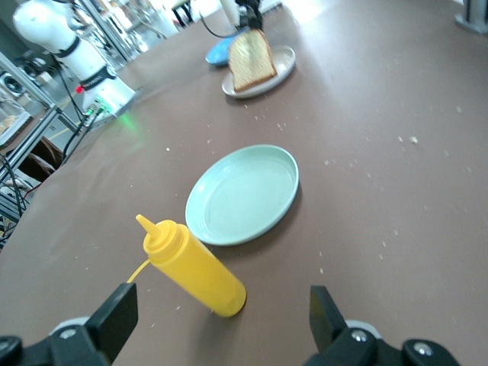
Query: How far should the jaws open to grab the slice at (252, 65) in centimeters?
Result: 11.1
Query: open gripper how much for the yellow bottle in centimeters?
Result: 4.5
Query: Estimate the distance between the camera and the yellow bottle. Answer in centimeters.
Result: 27.1
